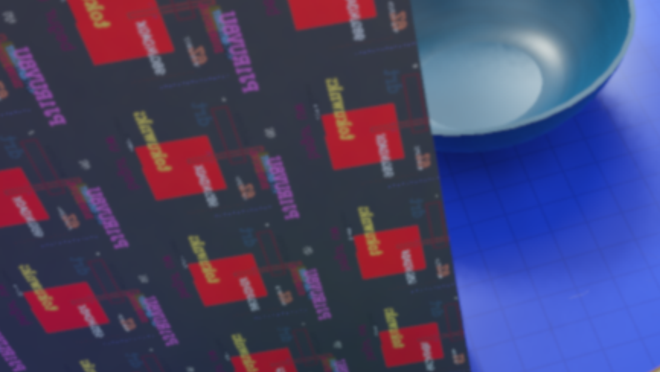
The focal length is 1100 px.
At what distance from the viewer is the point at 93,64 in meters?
0.310

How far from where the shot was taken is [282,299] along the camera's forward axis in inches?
15.40

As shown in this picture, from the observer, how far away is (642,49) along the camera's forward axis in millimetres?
624

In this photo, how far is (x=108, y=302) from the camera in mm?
386

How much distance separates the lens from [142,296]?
1.262 ft
